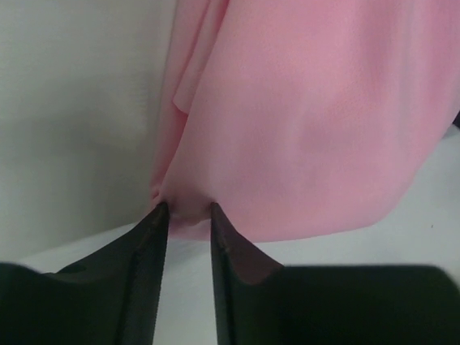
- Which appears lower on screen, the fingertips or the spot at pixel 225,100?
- In the picture, the fingertips appear lower than the spot at pixel 225,100.
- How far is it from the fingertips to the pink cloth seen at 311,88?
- I'd put it at 3.0 inches.
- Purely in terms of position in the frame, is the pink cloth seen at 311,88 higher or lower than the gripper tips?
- In the frame, the pink cloth seen at 311,88 appears higher than the gripper tips.
